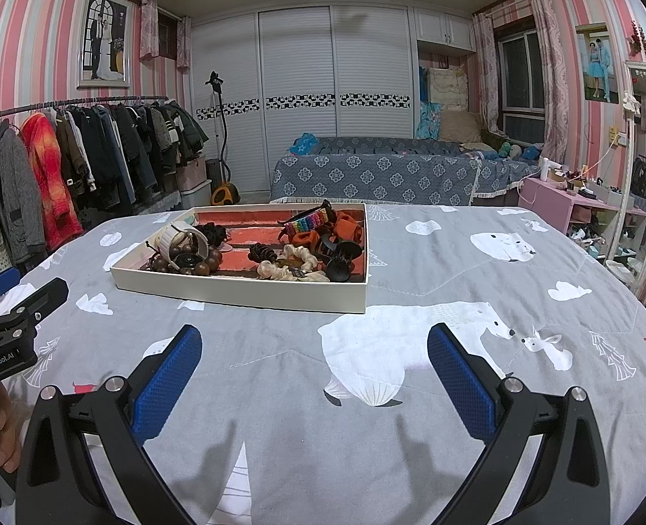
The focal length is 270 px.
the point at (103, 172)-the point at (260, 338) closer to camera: The point at (260, 338).
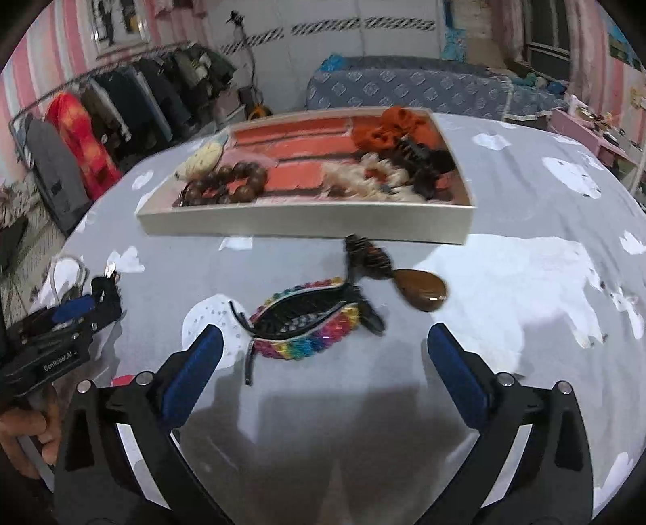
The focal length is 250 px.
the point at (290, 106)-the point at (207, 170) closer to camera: The point at (207, 170).
